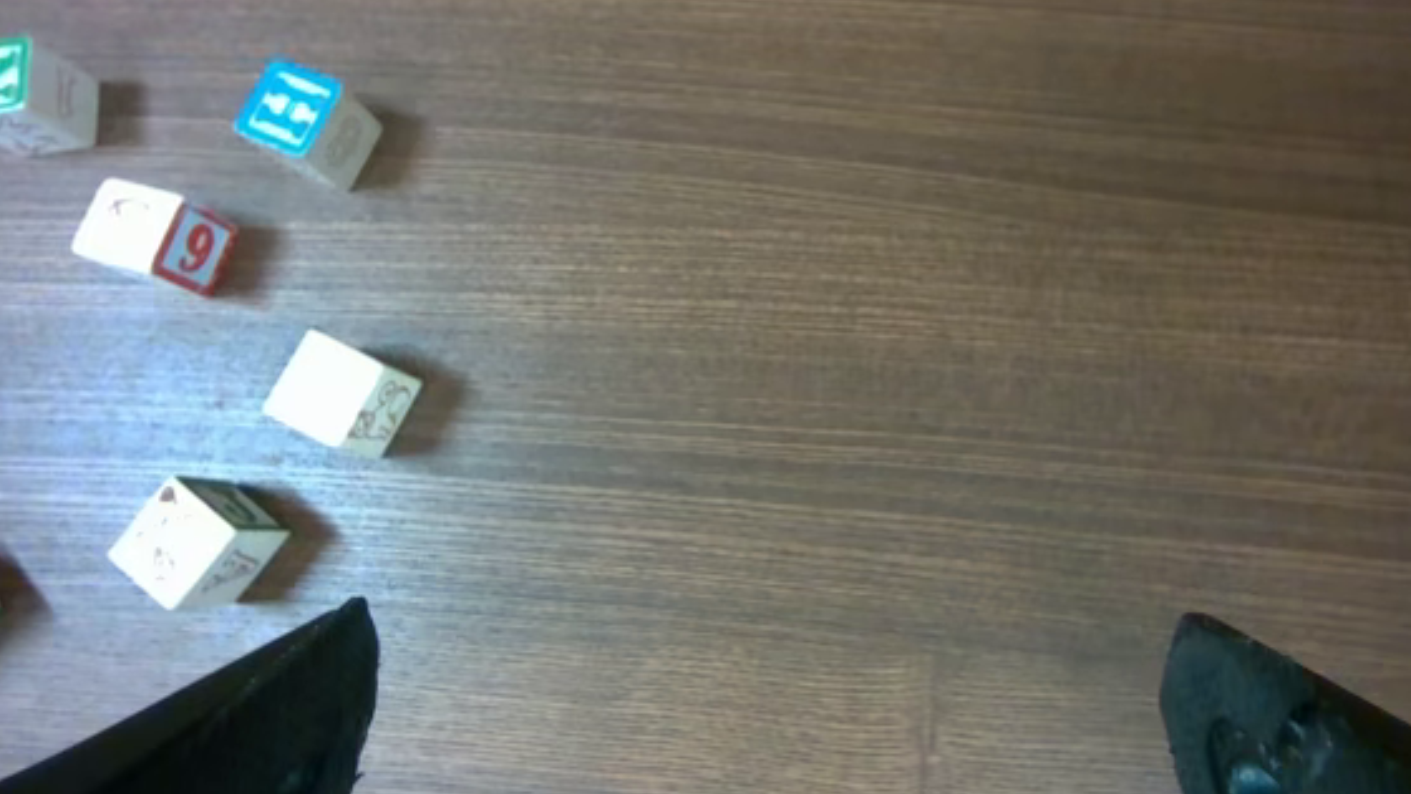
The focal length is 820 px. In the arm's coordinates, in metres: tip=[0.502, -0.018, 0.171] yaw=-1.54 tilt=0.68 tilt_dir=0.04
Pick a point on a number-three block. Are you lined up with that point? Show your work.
Number-three block: at (154, 238)
Going straight down, the gripper lands at: (774, 593)
Offset right in the image ≈ -0.213 m
Offset up in the image ≈ 0.115 m
Image right, in the arm's axes = (cos(yaw), sin(yaw)) = (cos(-1.54), sin(-1.54)) = (0.031, -1.000)
Image up, in the arm's axes = (-sin(yaw), cos(yaw)) = (1.000, 0.031)
Move = offset right * image right + offset up * image up = -0.213 * (0.031, -1.000) + 0.115 * (1.000, 0.031) = (0.108, 0.217) m
Target = tip + move = (0.502, -0.018) + (0.108, 0.217) = (0.610, 0.199) m
Distance to move = sqrt(0.108^2 + 0.217^2) = 0.242 m
Lined up (within 0.02 m)? 0.242 >= 0.02, so no
